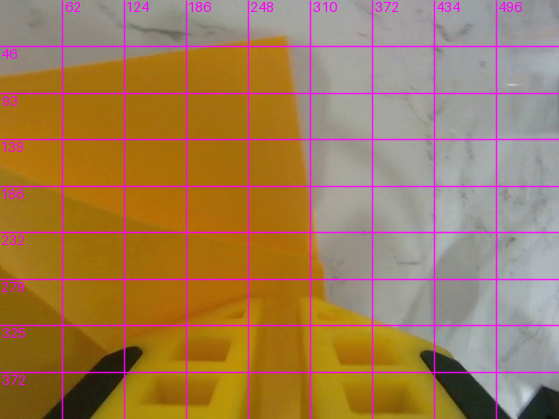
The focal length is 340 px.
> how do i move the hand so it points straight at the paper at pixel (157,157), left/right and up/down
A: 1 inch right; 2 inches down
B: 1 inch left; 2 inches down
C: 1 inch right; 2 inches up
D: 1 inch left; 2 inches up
D: 1 inch left; 2 inches up
